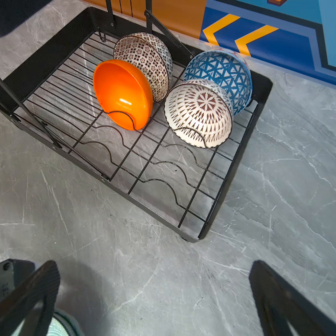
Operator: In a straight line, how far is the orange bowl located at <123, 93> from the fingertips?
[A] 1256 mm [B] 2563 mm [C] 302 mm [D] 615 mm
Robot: C
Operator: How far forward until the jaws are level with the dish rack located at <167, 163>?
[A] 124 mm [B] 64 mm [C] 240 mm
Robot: C
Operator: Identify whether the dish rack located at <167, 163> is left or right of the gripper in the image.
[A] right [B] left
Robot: A
